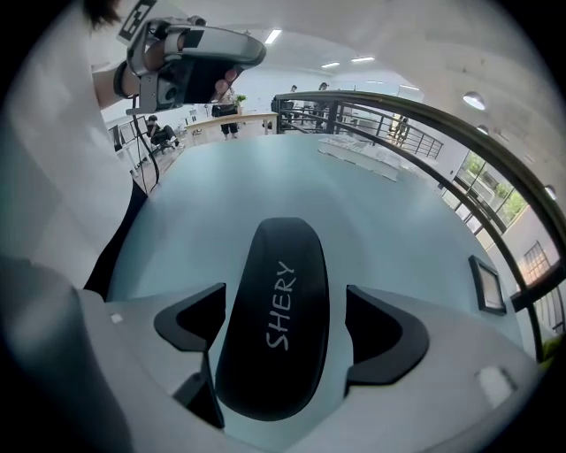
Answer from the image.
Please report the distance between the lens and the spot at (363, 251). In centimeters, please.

15.2

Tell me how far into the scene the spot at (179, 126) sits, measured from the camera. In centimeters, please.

378.3

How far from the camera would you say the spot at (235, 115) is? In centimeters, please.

146.5

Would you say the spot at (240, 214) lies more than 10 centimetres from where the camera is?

yes

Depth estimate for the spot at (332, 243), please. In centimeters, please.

16.1

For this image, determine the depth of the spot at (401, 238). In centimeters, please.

16.6

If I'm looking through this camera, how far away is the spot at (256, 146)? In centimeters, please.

41.1

